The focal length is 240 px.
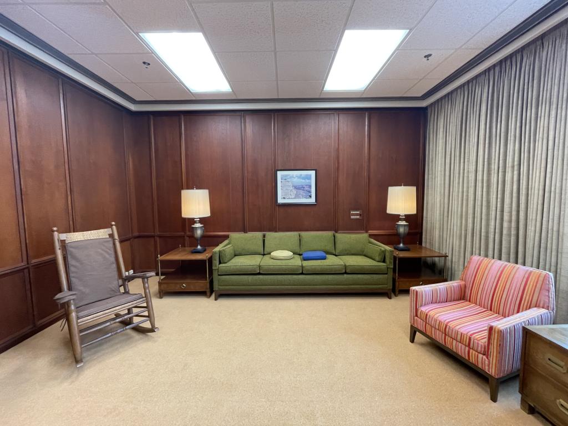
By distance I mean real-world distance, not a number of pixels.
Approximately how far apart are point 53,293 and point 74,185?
129cm

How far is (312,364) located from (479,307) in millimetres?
1604

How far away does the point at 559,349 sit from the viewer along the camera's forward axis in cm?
140

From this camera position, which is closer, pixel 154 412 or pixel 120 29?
pixel 154 412

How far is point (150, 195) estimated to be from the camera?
4254 millimetres

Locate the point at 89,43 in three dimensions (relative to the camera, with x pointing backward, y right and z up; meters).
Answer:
(-2.41, -1.93, 1.68)

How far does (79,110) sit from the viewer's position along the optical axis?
316cm

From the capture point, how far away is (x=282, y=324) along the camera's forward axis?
8.82 ft

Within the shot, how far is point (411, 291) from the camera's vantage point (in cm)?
231

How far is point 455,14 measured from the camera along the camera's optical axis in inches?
81.5

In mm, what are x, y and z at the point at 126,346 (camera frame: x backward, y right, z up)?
(-2328, -1501, -1279)

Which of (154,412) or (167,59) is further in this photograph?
(167,59)

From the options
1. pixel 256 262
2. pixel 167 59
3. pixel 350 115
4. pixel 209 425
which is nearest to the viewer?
pixel 209 425

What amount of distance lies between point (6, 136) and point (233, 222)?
9.05ft

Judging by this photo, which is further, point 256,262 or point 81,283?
point 256,262

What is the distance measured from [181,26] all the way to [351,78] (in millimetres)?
2173

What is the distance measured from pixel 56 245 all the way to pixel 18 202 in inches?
24.8

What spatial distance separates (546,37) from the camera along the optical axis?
2229mm

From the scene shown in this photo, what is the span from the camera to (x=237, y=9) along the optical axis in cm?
200

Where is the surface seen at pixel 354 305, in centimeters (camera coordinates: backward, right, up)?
(-315, 91, -119)

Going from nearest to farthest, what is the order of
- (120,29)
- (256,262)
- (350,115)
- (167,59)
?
(120,29), (167,59), (256,262), (350,115)

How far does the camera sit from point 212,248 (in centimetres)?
394

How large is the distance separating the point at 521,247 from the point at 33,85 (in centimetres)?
536
